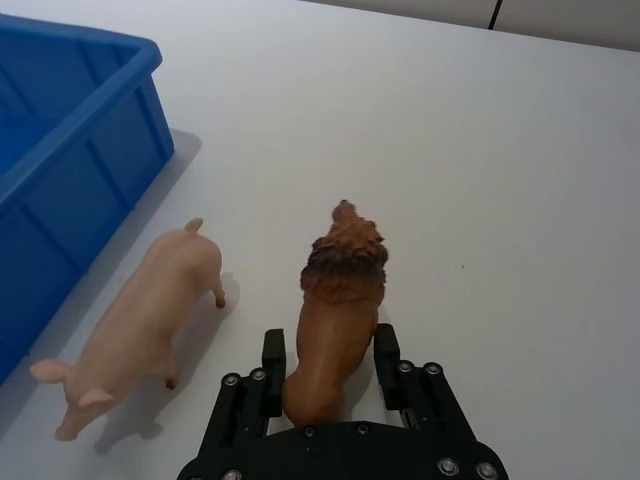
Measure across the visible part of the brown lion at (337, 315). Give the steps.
True span ~ 3.0 cm
Opposite edges: (301, 310), (377, 322)
Span in the image = sqrt((377 - 301)**2 + (322 - 310)**2) = 77 px
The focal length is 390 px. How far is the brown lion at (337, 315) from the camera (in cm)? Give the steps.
Distance from the camera = focal length * true span / span in the image = 390 * 3.0 / 77 = 15.2 cm
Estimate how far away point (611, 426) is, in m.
0.17
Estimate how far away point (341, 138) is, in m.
0.28
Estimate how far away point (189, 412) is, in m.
0.17
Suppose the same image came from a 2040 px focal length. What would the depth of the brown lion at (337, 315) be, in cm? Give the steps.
Distance from the camera = focal length * true span / span in the image = 2040 * 3.0 / 77 = 79.5 cm
